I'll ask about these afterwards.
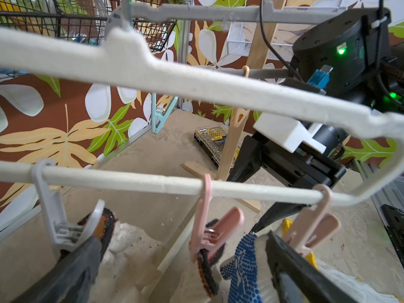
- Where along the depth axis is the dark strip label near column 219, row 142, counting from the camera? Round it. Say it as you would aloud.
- Fifty-four centimetres
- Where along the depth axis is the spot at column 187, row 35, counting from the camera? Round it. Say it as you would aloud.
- Sixty-six centimetres
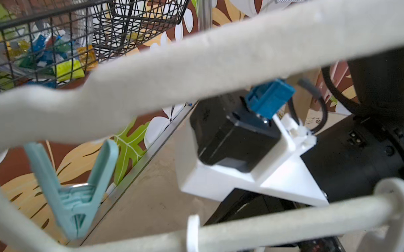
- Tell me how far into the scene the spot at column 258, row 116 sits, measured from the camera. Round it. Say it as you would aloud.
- Nine centimetres
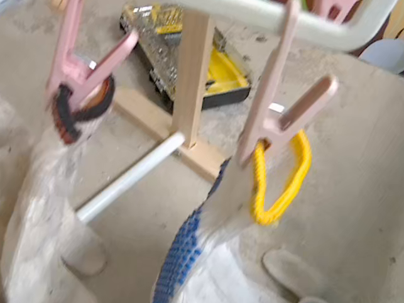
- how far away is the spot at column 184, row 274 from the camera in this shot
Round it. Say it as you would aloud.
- Twenty-three centimetres
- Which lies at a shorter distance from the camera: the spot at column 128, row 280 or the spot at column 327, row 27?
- The spot at column 327, row 27
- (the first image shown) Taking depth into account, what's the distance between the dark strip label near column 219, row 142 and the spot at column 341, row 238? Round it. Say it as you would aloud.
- Thirty-six centimetres
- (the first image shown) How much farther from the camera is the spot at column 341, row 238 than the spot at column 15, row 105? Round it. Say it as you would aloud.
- Sixteen centimetres
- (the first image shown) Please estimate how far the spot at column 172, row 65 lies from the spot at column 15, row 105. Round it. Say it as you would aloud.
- Thirty-seven centimetres
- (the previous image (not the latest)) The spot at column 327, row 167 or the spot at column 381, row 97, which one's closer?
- The spot at column 381, row 97
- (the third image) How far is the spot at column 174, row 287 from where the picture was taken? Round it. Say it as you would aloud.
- Twenty-three centimetres
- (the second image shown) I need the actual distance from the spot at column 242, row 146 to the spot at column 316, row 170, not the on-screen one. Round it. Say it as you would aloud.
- Eight centimetres
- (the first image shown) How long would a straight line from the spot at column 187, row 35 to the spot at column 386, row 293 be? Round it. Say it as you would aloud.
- Eighty-four centimetres
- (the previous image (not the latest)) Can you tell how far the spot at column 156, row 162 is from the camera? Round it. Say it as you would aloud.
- Forty-nine centimetres
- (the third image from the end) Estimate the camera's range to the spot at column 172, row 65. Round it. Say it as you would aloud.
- Seven centimetres
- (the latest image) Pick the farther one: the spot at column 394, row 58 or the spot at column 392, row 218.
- The spot at column 394, row 58
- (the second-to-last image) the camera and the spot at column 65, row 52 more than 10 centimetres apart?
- Yes
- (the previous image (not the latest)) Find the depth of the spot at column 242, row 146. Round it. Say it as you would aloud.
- Nine centimetres
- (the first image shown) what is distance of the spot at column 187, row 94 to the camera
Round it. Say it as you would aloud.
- Seven centimetres
